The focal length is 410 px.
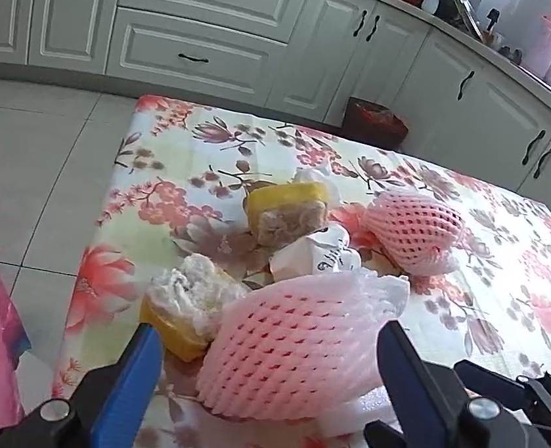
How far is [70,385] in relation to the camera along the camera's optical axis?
0.675 feet

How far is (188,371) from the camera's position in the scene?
0.800ft

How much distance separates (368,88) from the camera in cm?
177.6

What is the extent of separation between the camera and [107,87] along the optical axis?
1.606m

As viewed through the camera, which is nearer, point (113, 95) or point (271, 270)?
point (271, 270)

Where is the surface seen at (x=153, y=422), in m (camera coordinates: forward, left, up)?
(0.210, 0.071, -0.116)

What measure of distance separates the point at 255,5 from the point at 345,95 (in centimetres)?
59.2

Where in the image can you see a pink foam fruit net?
[292,342]

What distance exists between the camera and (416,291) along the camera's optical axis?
0.375 m

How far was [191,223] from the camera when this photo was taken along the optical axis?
34.4 cm

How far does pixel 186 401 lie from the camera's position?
0.228 meters

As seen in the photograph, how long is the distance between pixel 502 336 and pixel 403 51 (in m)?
1.615

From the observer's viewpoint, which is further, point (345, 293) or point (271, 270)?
point (271, 270)

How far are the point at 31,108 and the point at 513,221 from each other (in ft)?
5.509

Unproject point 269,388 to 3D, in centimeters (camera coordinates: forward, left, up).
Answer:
(18.8, 0.3, -8.1)

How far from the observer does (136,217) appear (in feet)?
1.070

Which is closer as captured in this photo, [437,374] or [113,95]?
[437,374]

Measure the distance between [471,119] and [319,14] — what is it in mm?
746
